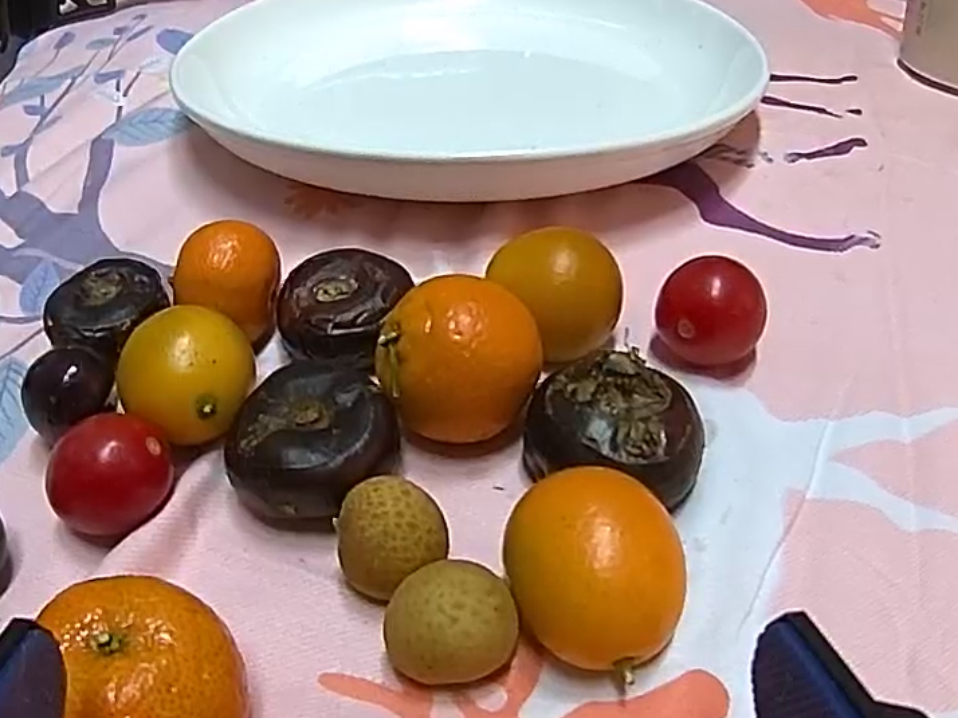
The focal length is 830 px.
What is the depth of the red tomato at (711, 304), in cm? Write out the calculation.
Physical span ≈ 3.0 cm
Edges: (711, 255), (711, 367)
Span in the image = 367 - 255 = 112 px
Distance from the camera = focal length · physical span / span in the image = 830 · 3.0 / 112 = 22.2 cm
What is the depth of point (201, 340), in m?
0.196
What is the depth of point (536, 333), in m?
0.192
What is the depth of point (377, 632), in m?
0.168
